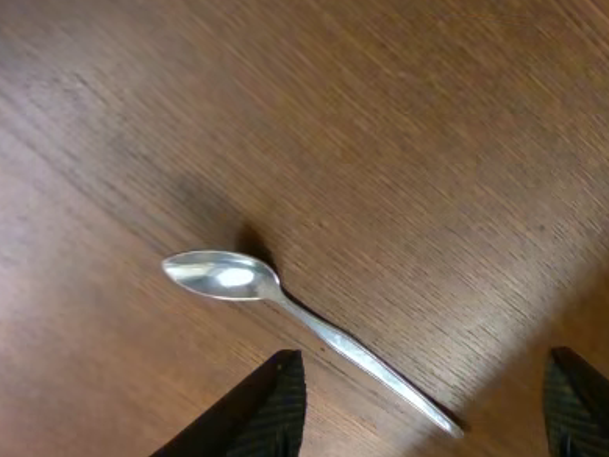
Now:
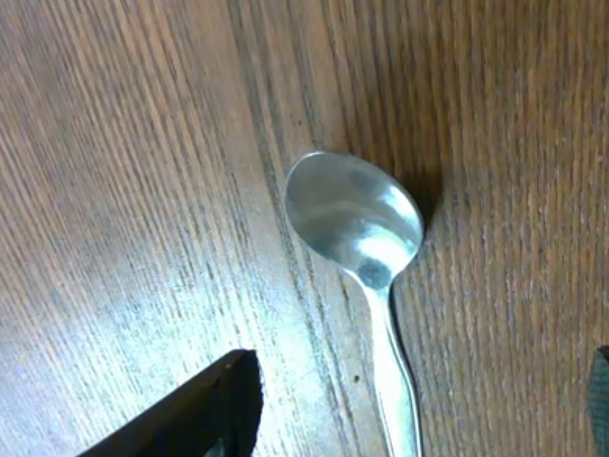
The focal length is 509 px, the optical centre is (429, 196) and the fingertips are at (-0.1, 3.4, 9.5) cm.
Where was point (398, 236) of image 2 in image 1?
[253, 271]
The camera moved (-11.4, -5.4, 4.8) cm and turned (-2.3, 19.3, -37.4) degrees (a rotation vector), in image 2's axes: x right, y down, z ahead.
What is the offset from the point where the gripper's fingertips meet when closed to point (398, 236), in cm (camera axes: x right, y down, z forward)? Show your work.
In image 1: (253, 271)
Lens distortion: small
With the camera's turn undone = (253, 271) rotated by (2.3, -19.3, 37.4) degrees = (34, 55)
Parallax in x = 34 - 398 = -364 px
Pixels from centre = 34 - 429 = -395 px
Depth = (focal length * move right - pixels from centre * move ahead) / parallax = (509 * (-11.4) - (-395) * 4.8) / (-364) = (-5802.6 - (-1896)) / (-364) = -3906.6 / (-364) = 10.7 cm
Right of the camera = (x - centre x) * depth / focal length = (398 - 429) * 10.7 / 509 = -0.7 cm
Down from the camera = (y - centre y) * depth / focal length = (236 - 196) * 10.7 / 509 = 0.8 cm
Offset = (right, down, depth) - fingertips = (-0.7, 0.8, 10.7) - (-0.1, 3.4, 9.5) = (-0.6, -2.6, 1.2) cm
Between the fingers? no
